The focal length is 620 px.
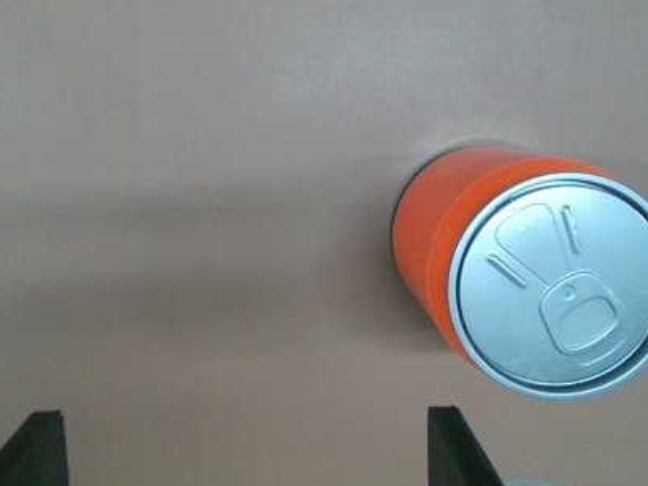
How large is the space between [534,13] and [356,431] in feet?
1.537

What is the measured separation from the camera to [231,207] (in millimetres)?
628

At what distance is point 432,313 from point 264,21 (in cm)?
32.4

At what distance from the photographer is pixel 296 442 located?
2.243ft

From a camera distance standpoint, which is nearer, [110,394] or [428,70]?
[428,70]

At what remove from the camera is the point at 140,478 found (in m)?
0.688

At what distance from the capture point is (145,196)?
62.3cm

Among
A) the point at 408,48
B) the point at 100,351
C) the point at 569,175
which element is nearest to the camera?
the point at 569,175

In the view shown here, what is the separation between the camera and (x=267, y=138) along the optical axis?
61.5cm

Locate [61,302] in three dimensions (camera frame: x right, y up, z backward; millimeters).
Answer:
(-279, -63, -643)

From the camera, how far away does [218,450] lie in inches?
26.90

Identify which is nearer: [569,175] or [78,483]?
[569,175]

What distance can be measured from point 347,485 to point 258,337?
194 mm

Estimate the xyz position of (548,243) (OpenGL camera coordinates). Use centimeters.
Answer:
(15.8, 0.0, -44.4)

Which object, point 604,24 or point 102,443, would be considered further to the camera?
point 102,443

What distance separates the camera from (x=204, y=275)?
0.642m

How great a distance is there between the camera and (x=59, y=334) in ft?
2.133

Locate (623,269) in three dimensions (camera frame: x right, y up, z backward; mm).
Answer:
(212, -18, -449)

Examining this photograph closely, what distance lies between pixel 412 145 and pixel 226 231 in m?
0.209

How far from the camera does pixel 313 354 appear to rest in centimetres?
66.4

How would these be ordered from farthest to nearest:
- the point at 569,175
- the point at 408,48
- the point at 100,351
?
1. the point at 100,351
2. the point at 408,48
3. the point at 569,175

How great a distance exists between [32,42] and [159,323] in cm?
31.7

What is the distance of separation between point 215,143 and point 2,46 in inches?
9.32
